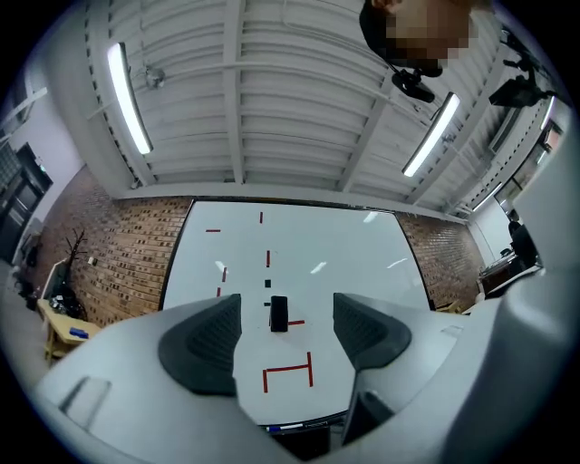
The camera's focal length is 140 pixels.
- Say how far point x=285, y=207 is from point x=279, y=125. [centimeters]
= 129.6
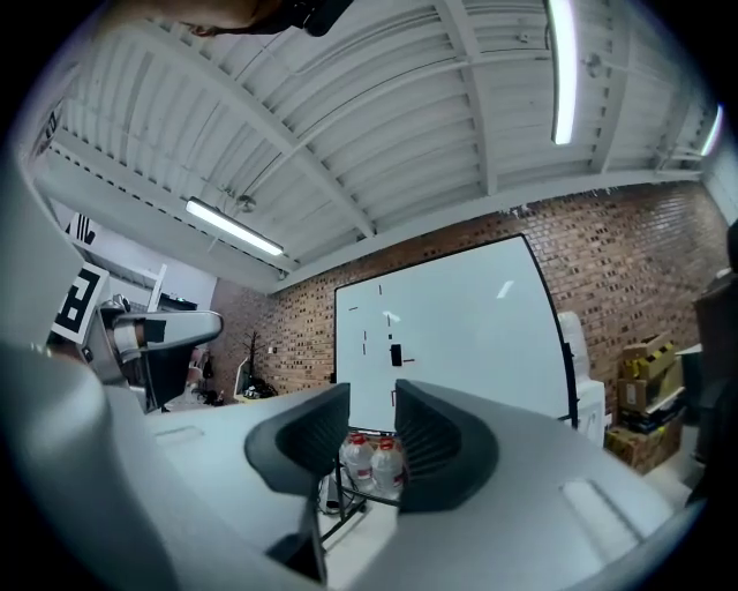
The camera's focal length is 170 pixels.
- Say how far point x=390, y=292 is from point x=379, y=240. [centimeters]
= 132.4
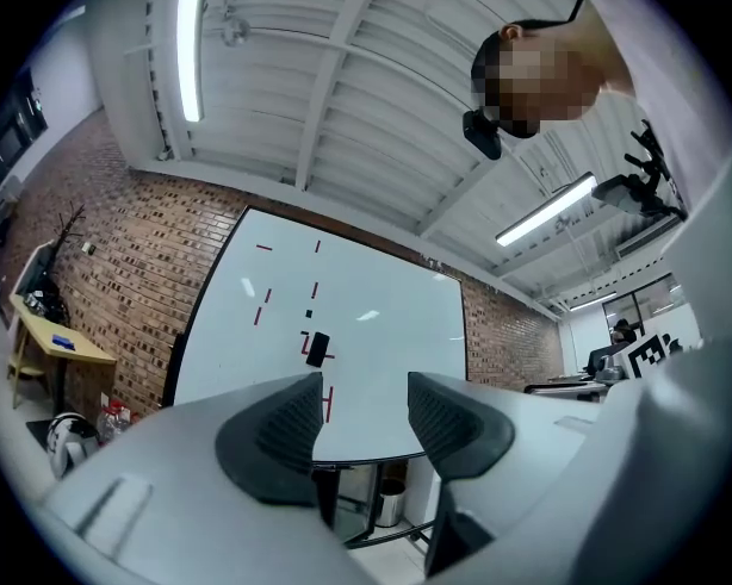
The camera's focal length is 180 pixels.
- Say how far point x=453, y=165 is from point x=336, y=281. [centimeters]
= 172.3
